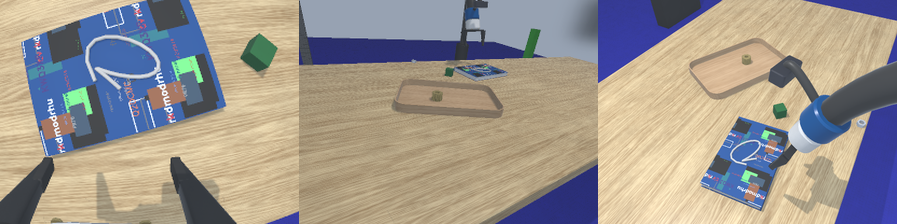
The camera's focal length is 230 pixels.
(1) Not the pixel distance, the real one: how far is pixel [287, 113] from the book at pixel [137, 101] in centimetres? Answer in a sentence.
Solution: From pixel [287, 113] to the book at pixel [137, 101] it is 18.9 cm.
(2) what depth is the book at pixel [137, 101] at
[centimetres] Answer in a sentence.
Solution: In camera coordinates, the book at pixel [137, 101] has a depth of 23.4 cm.
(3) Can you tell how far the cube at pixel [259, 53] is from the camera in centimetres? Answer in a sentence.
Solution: From the look of it, the cube at pixel [259, 53] is 22.7 cm from the camera.
